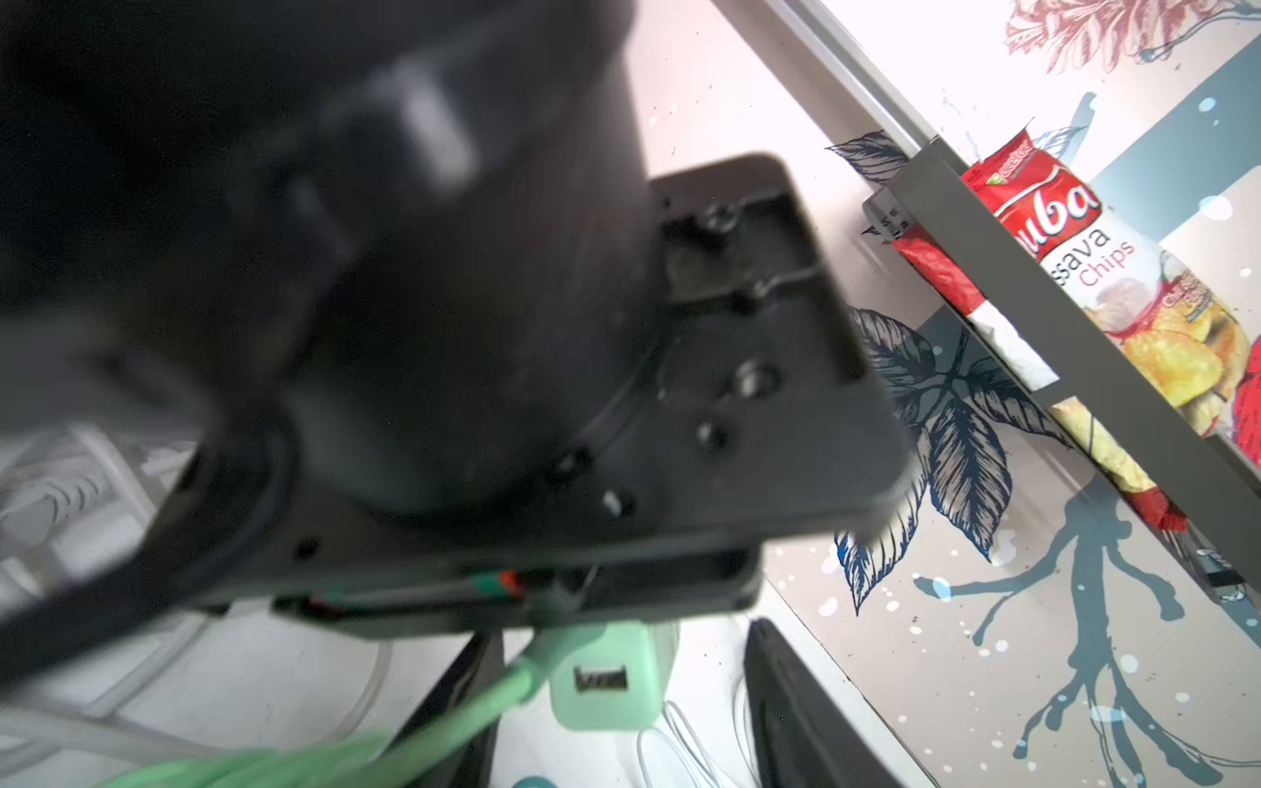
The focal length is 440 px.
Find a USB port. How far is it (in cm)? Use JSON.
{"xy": [588, 679], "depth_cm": 9.6}
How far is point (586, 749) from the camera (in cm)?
25.8
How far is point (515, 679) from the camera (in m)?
0.075
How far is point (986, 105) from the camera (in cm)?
44.4
